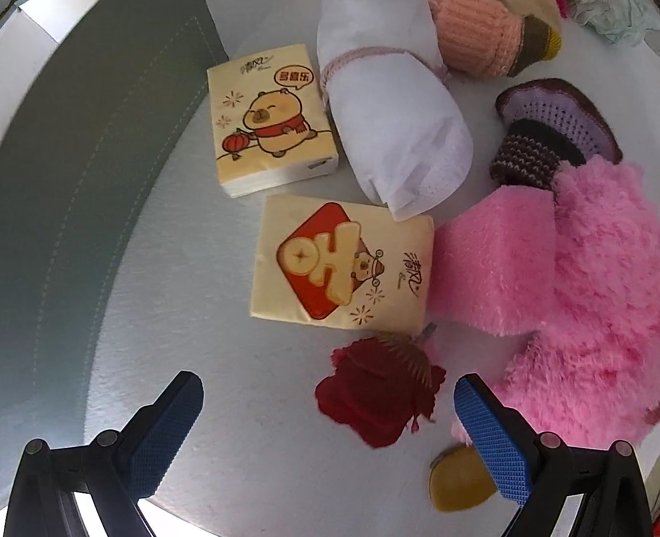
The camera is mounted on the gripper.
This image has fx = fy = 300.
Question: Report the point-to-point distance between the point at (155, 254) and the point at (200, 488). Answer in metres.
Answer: 0.129

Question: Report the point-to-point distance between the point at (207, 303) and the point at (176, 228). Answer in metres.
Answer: 0.039

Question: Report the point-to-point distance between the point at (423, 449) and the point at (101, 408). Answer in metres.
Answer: 0.181

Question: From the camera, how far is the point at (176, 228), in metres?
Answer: 0.131

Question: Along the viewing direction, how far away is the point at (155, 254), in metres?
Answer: 0.129

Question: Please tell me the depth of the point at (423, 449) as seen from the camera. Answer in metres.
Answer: 0.130

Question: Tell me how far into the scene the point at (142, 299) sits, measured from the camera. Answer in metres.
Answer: 0.128

